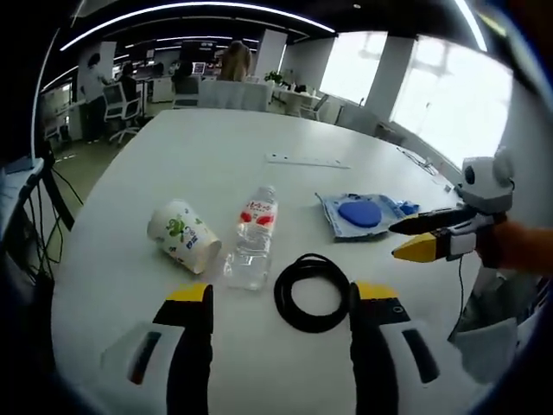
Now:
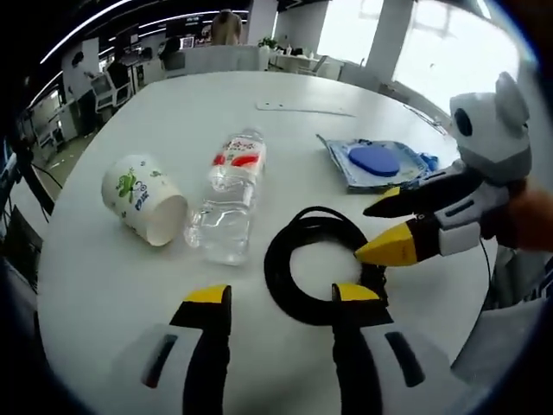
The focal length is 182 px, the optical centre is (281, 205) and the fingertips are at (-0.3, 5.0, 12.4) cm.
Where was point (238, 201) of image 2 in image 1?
[262, 249]
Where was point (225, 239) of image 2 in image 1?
[251, 273]
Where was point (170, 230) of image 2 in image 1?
[206, 263]
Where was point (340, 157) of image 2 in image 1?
[331, 212]
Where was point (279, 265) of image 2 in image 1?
[285, 292]
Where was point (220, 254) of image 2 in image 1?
[244, 282]
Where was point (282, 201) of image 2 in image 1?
[286, 247]
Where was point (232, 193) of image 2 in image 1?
[257, 243]
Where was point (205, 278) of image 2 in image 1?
[232, 298]
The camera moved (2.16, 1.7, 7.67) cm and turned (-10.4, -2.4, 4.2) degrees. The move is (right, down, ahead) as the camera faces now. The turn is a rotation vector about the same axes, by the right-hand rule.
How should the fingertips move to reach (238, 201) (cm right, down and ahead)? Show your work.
Match in image 1: (262, 249)
Lens distortion: small
With the camera's turn undone = (262, 249) rotated by (10.4, 2.4, -4.2) degrees = (272, 216)
Disparity in x = 272 − 238 = 34 px
Pixels from centre = 272 − 281 = -9 px
Depth = (focal length × move right − pixels from centre × move ahead) ÷ disparity = (182 × 2.16 − (-9) × 7.67) ÷ 34 = (393.12 − (-69.03)) ÷ 34 = 462.15 ÷ 34 = 13.6 cm
Right of the camera = (x − centre x) × depth ÷ focal length = (238 − 281) × 13.6 ÷ 182 = -3.2 cm
Down from the camera = (y − centre y) × depth ÷ focal length = (201 − 205) × 13.6 ÷ 182 = -0.3 cm
Offset = (right, down, depth) − fingertips = (-3.2, -0.3, 13.6) − (-0.3, 5.0, 12.4) = (-2.9, -5.3, 1.2) cm
Between the fingers? no
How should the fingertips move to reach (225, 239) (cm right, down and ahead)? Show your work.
Match in image 1: (251, 273)
Lens distortion: small
With the camera's turn undone = (251, 273) rotated by (10.4, 2.4, -4.2) degrees = (264, 239)
Disparity in x = 264 − 225 = 39 px
Pixels from centre = 264 − 281 = -17 px
Depth = (focal length × move right − pixels from centre × move ahead) ÷ disparity = (182 × 2.16 − (-17) × 7.67) ÷ 39 = (393.12 − (-130.39)) ÷ 39 = 523.51 ÷ 39 = 13.4 cm
Right of the camera ≈ -4.3 cm
Down from the camera ≈ 2.6 cm
Offset = (right, down, depth) − fingertips = (-4.3, 2.6, 13.4) − (-0.3, 5.0, 12.4) = (-4.0, -2.4, 1.0) cm
Between the fingers? no
